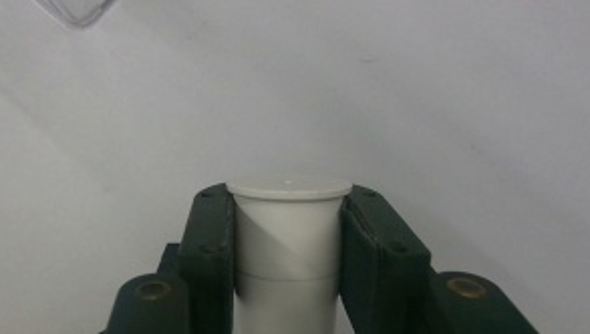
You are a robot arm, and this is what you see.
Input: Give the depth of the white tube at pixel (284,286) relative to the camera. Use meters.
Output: About 0.090 m.
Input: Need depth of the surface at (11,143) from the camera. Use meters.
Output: The depth is 0.150 m.
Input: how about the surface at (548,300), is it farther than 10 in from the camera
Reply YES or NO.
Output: NO
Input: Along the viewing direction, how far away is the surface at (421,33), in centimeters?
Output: It's about 16.7 cm away.
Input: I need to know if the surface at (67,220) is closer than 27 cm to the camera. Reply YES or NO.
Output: YES
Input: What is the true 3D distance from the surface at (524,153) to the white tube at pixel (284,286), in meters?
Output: 0.113 m or so.
